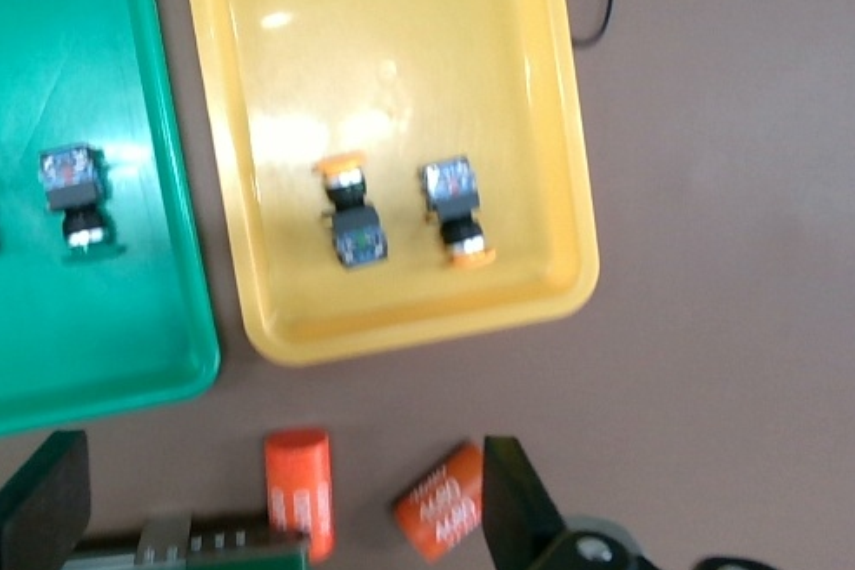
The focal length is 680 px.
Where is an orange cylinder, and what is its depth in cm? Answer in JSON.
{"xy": [299, 457], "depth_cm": 47.4}
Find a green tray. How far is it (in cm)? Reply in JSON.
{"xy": [13, 44], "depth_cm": 47.4}
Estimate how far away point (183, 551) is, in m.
0.447
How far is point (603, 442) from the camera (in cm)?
53.3
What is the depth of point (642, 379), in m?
0.535
